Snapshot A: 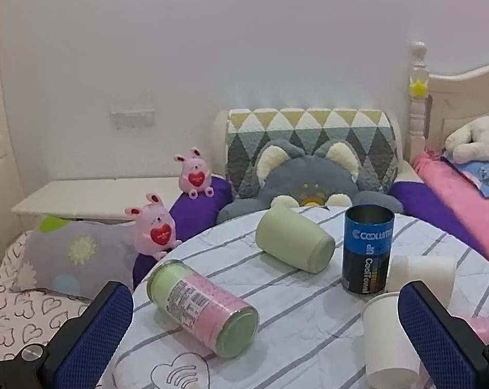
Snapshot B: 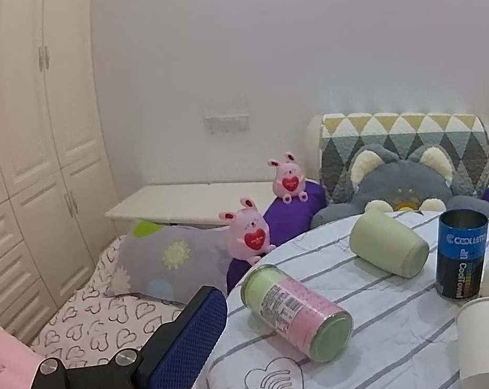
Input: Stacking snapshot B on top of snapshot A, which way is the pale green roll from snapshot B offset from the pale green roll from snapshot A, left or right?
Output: right
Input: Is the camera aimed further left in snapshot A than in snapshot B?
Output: no
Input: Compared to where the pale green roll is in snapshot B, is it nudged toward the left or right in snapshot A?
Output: left
